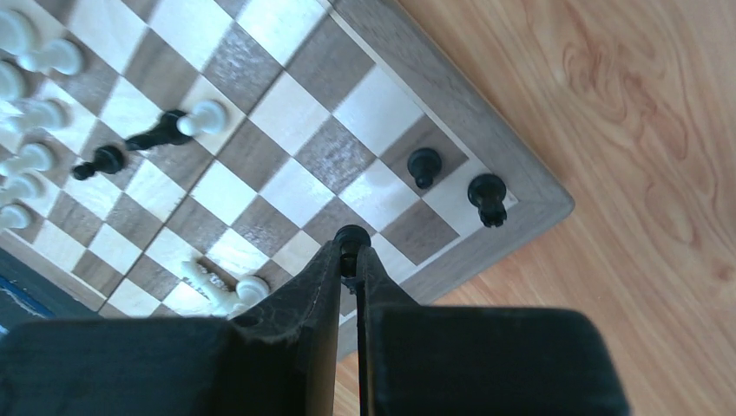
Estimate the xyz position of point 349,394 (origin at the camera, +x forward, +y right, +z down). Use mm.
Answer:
(310, -12, 158)

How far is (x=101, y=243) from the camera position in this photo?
236 millimetres

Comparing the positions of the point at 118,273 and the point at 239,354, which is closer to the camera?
the point at 239,354

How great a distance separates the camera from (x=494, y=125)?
164 millimetres

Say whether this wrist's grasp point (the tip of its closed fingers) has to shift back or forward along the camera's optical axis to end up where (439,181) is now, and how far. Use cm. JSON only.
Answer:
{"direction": "forward", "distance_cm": 3.1}

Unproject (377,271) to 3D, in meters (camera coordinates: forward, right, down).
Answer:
(0.108, 0.004, 0.019)

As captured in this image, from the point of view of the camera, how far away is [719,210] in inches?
7.50

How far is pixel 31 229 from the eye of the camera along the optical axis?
240mm

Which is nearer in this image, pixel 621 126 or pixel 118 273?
pixel 621 126

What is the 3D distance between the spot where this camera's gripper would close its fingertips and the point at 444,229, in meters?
0.065

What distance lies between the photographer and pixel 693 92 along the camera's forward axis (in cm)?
16.7

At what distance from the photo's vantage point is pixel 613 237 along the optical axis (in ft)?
0.679

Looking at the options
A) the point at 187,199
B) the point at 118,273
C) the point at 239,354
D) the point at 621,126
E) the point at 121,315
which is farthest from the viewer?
the point at 121,315

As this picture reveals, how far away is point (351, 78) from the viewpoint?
0.163 metres

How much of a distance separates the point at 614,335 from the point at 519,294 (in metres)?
0.070

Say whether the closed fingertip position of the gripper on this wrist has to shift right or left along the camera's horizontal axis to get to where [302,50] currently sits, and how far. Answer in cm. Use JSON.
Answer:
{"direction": "left", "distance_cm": 2.1}

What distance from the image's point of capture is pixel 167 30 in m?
0.166

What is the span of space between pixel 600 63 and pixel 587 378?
182 millimetres

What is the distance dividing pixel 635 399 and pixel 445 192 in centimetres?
22.6

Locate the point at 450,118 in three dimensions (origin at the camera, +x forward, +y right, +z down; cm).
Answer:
(16.5, 3.8, -3.9)

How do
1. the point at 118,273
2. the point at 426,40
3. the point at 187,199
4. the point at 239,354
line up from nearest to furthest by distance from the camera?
the point at 239,354 → the point at 426,40 → the point at 187,199 → the point at 118,273

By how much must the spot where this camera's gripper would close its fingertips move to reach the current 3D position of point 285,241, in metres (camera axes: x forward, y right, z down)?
(0.063, -0.039, 0.002)

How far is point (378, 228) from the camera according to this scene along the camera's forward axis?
0.651 ft

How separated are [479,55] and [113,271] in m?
0.260

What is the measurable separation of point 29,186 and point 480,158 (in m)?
0.255

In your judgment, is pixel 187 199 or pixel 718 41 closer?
pixel 718 41

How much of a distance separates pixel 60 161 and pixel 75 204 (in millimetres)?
28
